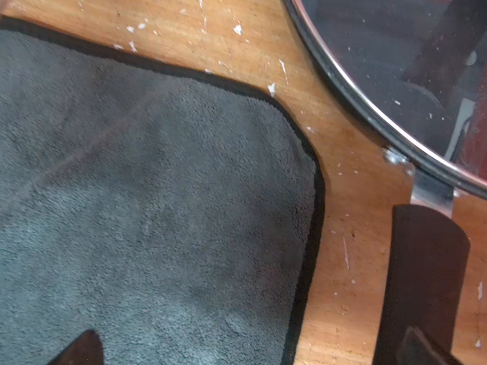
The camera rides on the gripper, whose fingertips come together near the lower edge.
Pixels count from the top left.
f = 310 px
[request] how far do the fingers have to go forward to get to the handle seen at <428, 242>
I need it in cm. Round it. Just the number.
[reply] 5
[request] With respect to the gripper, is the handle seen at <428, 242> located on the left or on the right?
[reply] right
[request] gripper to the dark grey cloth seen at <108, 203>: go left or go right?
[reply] left
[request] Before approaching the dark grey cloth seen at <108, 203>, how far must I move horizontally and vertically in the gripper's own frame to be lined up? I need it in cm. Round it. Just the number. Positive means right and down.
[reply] [-10, 2]
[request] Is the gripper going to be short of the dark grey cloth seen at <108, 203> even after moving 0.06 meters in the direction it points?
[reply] yep
